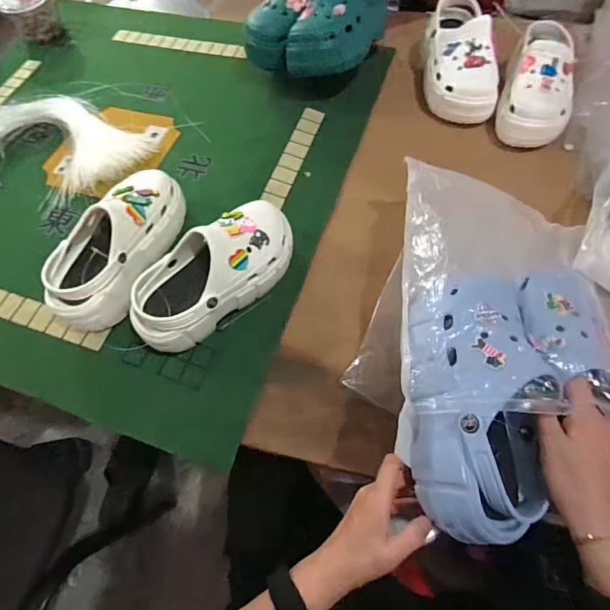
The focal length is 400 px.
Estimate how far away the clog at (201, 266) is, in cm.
54.6
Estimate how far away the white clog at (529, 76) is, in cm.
68.5
